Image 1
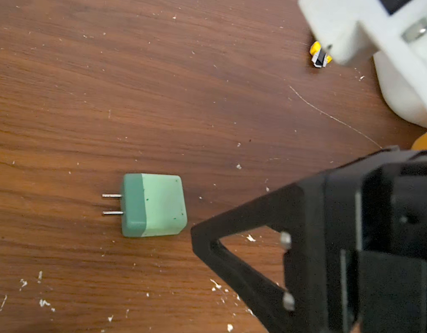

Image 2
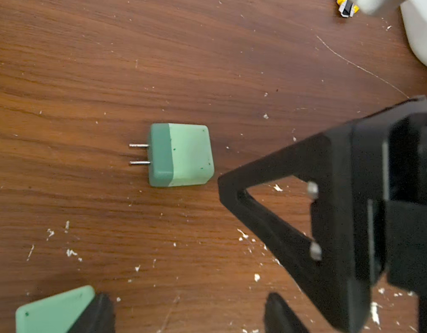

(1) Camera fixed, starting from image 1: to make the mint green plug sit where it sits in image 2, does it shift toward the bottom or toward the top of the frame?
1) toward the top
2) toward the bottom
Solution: 1)
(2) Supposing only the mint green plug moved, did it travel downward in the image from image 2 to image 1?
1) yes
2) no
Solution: 1)
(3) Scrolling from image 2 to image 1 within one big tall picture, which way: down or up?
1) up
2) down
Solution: 1)
